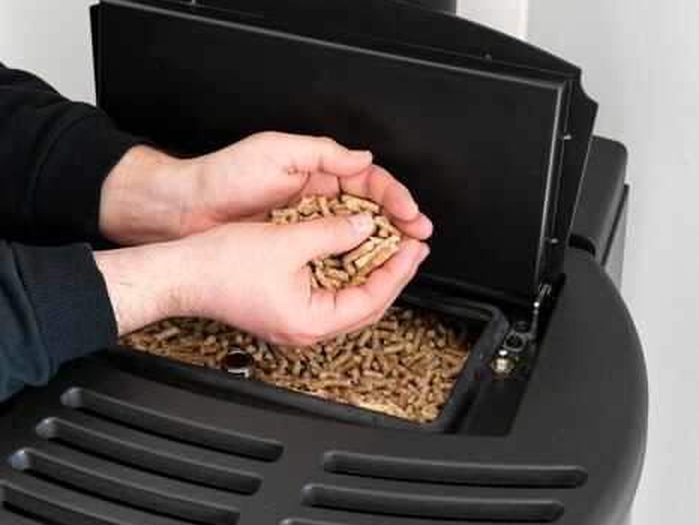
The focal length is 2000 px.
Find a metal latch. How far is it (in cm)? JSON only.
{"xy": [530, 327], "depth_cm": 143.0}
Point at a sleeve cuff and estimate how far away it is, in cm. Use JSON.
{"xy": [68, 300], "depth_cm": 136.4}
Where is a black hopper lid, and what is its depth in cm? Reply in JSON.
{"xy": [363, 96], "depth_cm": 143.9}
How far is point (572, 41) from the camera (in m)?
1.69
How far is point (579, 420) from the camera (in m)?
1.32
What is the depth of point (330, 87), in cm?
145.5
